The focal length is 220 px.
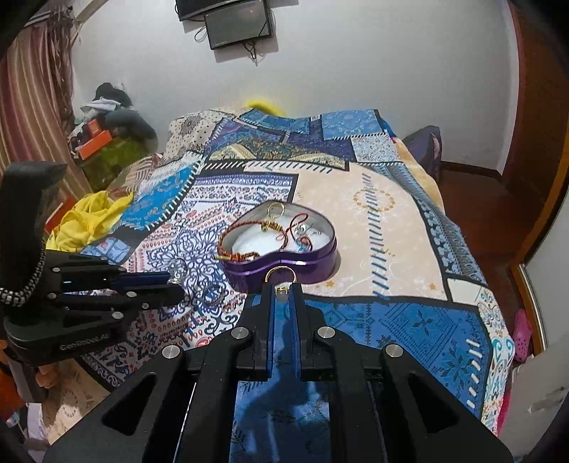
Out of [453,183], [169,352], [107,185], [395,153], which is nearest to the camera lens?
[169,352]

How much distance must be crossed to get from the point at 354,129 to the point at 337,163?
0.372 metres

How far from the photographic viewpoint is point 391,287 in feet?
0.504

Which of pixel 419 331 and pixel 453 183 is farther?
pixel 453 183

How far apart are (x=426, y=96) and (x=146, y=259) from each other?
165.1 centimetres

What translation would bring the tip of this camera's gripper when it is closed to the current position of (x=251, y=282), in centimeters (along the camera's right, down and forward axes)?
(-2.1, 0.1, 4.3)

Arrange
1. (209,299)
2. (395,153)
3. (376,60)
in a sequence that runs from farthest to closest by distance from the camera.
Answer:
1. (376,60)
2. (395,153)
3. (209,299)

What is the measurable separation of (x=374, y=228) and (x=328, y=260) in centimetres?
7.9

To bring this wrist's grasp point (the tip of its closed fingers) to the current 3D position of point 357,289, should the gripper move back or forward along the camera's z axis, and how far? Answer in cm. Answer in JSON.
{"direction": "forward", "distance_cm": 3.2}

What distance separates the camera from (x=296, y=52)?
978mm

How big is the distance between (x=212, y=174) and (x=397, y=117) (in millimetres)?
1387

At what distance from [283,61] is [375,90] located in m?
0.595

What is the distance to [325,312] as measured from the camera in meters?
0.150

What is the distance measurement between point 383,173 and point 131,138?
1772 mm

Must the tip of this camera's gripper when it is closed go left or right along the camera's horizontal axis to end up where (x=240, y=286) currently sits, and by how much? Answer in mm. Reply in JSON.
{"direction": "left", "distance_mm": 31}

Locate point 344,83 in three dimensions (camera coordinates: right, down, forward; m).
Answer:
(0.418, -0.936, 1.070)

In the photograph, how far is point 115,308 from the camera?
10.5cm

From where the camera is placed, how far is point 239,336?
7.5 cm

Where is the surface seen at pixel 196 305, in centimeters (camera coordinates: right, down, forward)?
(-7.2, 6.2, 18.1)

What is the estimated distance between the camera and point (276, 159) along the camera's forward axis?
0.334m

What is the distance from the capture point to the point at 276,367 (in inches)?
4.98

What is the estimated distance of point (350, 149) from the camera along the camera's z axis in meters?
0.554

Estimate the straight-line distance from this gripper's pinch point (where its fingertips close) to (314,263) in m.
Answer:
0.049

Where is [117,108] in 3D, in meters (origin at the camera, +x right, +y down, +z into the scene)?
(-1.225, -0.977, 1.144)

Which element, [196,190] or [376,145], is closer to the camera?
[196,190]

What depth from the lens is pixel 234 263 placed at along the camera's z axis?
6.47 inches
